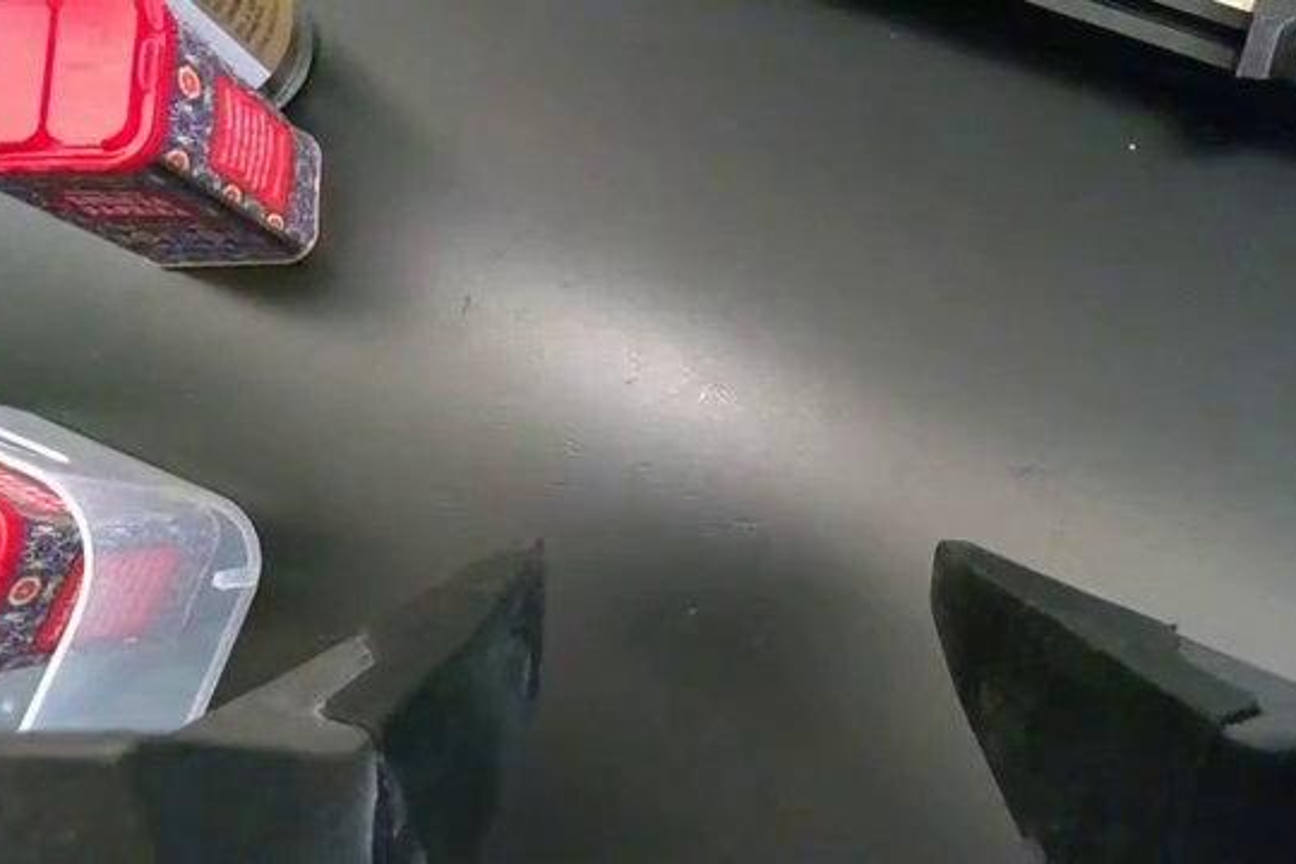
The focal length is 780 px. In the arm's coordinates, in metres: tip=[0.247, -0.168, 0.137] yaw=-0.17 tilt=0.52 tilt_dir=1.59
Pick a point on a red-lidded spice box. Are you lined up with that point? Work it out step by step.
Red-lidded spice box: at (80, 106)
Where the gripper would land: (744, 560)
Error right in the image: about -0.162 m
Error up in the image: about 0.111 m
Image right, in the arm's axes = (cos(yaw), sin(yaw)) = (cos(-0.17), sin(-0.17)) = (0.986, -0.169)
Image up, in the arm's axes = (-sin(yaw), cos(yaw)) = (0.169, 0.986)
Move = error right * image right + error up * image up = -0.162 * (0.986, -0.169) + 0.111 * (0.169, 0.986) = (-0.141, 0.137) m
New position = tip + move = (0.247, -0.168) + (-0.141, 0.137) = (0.106, -0.031) m
Length of the move = sqrt((-0.141)^2 + 0.137^2) = 0.197 m
Lined up (within 0.02 m)? 0.197 >= 0.02, so no
